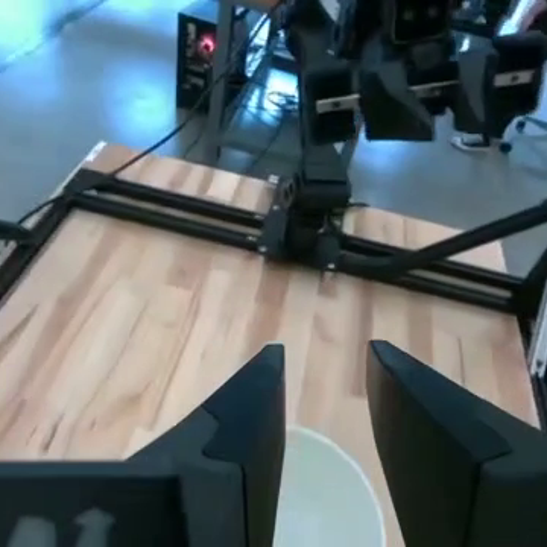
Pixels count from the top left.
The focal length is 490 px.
the white bowl at <328, 509> depth (from camera) (inches): 16
the white bowl at <328, 509> side-to-side offset from the gripper axis (inches; count right as positive): +1
in-hand camera vertical offset from the gripper axis to the white bowl at <328, 509> (inches; count down as positive): +10
